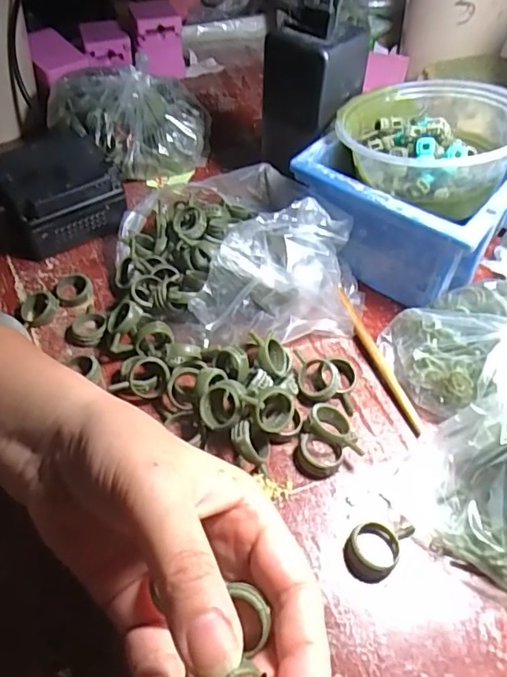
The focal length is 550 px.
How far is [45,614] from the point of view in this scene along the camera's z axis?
0.248 meters

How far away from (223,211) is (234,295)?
88 mm

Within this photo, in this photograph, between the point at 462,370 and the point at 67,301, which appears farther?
the point at 67,301

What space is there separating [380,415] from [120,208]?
0.233 metres

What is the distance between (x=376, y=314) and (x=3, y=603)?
0.862ft

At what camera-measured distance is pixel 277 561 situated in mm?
210

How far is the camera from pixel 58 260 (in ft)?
1.269

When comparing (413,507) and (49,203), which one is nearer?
(413,507)

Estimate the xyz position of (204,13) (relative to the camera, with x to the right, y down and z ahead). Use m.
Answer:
(-0.064, -0.425, 0.681)

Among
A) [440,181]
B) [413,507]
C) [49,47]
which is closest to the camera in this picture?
[413,507]

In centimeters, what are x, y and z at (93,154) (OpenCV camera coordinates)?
(-11.7, -13.5, 38.5)

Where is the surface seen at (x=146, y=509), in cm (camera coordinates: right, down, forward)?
(-3.5, 5.5, 18.2)

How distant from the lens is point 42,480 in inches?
8.77

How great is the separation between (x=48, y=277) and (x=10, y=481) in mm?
179

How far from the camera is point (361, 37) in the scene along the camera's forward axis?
13.36 inches

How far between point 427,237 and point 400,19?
43.4 cm

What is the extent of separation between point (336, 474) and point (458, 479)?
59 mm

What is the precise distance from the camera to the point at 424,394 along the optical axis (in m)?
0.315

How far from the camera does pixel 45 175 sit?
0.368 m

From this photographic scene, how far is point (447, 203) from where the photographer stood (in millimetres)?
329

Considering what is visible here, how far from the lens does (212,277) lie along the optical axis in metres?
0.318

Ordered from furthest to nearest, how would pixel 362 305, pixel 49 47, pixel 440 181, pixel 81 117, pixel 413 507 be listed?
pixel 49 47 → pixel 81 117 → pixel 362 305 → pixel 440 181 → pixel 413 507

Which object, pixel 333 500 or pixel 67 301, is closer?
pixel 333 500
